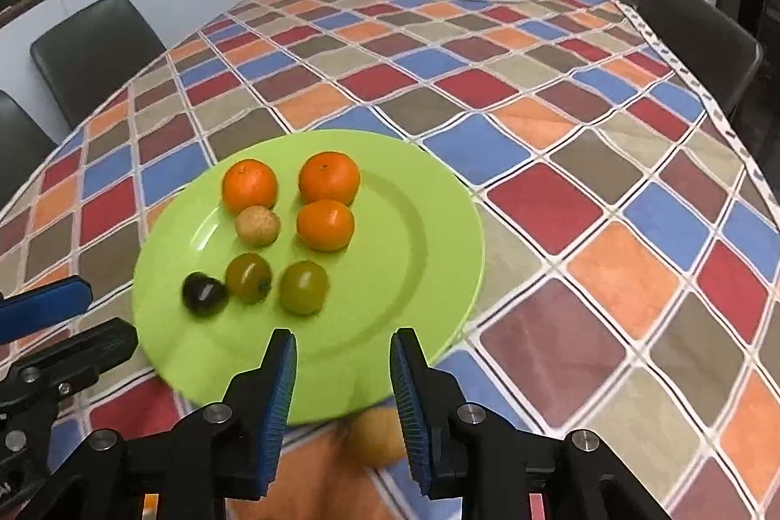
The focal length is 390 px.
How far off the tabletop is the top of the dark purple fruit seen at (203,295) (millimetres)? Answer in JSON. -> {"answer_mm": 26}
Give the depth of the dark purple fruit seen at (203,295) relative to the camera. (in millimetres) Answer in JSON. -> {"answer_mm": 201}
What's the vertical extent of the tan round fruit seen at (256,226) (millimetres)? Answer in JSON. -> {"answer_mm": 28}
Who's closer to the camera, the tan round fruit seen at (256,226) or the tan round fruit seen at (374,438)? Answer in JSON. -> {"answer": "tan round fruit seen at (374,438)"}
